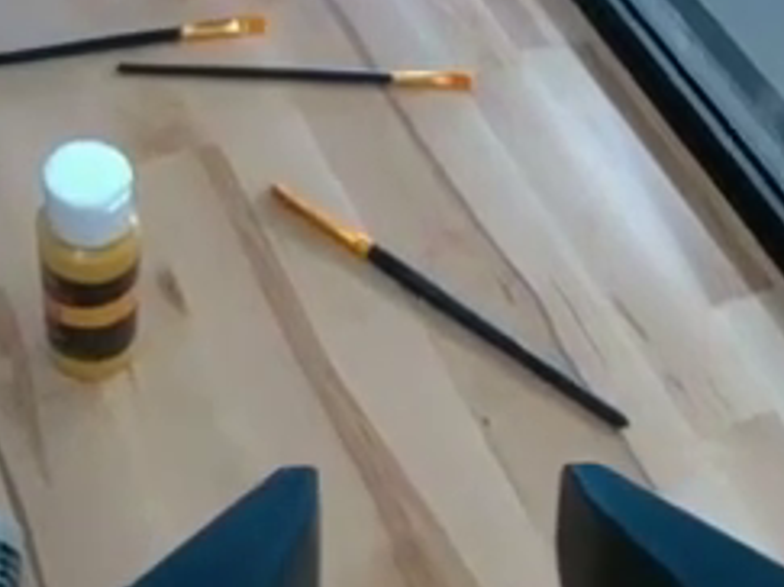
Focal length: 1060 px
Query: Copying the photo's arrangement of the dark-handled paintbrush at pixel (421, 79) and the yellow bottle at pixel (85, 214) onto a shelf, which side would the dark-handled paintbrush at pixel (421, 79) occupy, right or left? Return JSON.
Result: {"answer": "right"}
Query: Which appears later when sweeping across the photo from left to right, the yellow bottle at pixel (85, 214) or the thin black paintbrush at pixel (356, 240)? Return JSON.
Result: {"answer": "the thin black paintbrush"}
